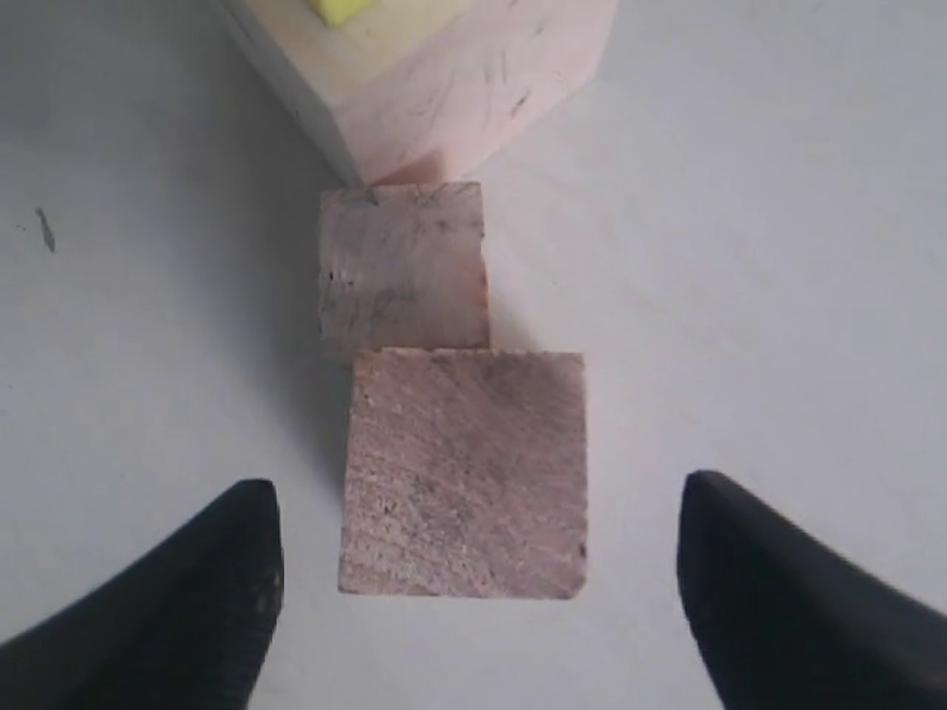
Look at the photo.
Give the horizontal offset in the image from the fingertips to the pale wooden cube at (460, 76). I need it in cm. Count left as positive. 0.3
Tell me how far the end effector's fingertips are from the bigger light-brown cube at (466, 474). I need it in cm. 2.5
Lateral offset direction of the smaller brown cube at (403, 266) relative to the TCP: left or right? left
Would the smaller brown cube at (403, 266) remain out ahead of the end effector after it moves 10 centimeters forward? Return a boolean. False
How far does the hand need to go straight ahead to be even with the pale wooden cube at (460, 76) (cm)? 6.3
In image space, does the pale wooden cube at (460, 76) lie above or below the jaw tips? Above
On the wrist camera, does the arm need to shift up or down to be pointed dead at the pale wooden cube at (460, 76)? up
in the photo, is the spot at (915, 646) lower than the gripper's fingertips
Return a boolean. True
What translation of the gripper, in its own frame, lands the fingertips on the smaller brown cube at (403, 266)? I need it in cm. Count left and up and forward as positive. (1.6, 2.9, 5.7)
